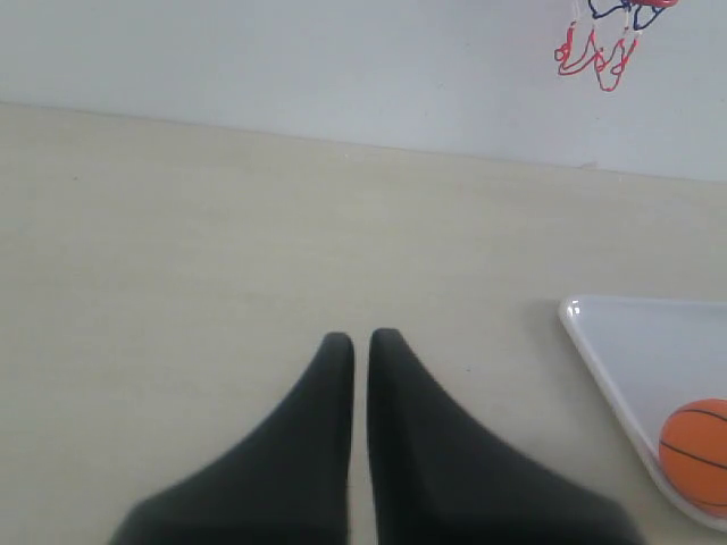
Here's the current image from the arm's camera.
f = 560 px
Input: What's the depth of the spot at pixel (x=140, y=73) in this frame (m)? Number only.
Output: 0.640
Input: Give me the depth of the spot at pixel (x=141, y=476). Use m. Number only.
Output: 0.293
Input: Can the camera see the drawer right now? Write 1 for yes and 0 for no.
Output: 0
